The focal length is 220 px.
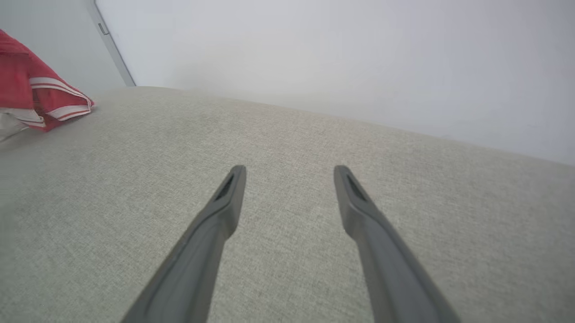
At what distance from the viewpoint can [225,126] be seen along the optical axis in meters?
0.326

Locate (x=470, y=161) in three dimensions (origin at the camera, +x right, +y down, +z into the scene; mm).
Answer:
(214, 4, 246)

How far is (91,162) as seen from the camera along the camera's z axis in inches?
10.83

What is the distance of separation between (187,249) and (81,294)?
17.1cm

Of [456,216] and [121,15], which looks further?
[121,15]

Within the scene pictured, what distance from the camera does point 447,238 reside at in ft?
0.563

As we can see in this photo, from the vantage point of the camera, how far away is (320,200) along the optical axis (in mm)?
207

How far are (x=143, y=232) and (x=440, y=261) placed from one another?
0.243m

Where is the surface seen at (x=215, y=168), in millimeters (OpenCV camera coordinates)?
(-79, 11, 249)

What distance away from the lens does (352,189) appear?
89 millimetres

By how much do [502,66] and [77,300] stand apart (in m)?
0.597

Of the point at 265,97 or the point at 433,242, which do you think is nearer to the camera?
the point at 433,242

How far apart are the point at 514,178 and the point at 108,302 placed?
388 mm

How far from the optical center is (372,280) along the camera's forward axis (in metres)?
0.065

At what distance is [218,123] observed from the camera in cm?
33.4

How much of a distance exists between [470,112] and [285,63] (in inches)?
15.15

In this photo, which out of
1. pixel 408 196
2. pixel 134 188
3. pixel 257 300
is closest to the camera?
pixel 257 300

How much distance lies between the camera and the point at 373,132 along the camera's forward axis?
1.026 ft

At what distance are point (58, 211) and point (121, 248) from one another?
0.105 m

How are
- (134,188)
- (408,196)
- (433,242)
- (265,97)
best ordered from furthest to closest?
(265,97), (134,188), (408,196), (433,242)

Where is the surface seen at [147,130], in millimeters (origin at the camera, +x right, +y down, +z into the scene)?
(-209, -43, 328)

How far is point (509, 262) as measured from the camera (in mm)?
154
